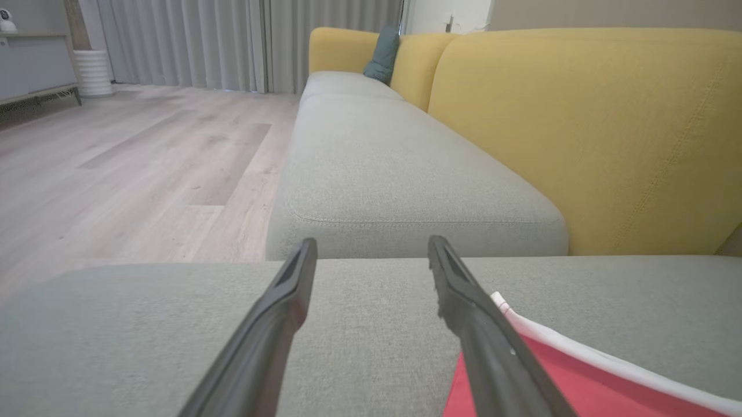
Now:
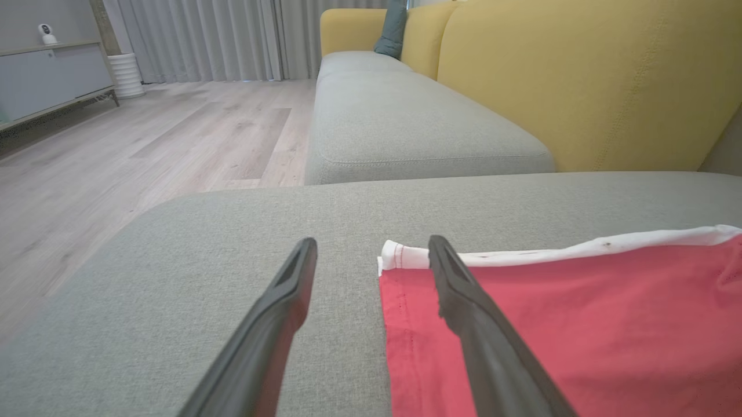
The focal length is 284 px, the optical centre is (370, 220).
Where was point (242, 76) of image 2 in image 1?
[224, 85]
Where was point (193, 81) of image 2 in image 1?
[170, 85]
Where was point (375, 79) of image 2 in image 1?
[364, 107]
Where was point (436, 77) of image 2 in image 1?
[426, 109]
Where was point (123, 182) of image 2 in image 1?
[61, 198]
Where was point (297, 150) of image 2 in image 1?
[272, 173]
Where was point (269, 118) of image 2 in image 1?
[246, 133]
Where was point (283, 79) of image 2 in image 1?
[266, 91]
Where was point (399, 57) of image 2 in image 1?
[389, 82]
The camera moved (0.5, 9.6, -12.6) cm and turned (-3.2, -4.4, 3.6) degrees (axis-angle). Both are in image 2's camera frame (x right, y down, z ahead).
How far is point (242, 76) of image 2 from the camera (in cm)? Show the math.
Match in image 1: (224, 85)
Lens distortion: small
Without the rotation = (224, 85) rotated by (3.2, 4.4, -3.6) degrees = (239, 79)
Parallax in x = 239 - 242 = -3 px, too small to triangulate
Estimated depth ≈ 323.6 cm
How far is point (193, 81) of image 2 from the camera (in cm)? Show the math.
Match in image 1: (170, 85)
Lens distortion: small
Without the rotation = (170, 85) rotated by (3.2, 4.4, -3.6) degrees = (188, 85)
Parallax in x = 188 - 193 = -5 px, too small to triangulate
Estimated depth ≈ 322.1 cm
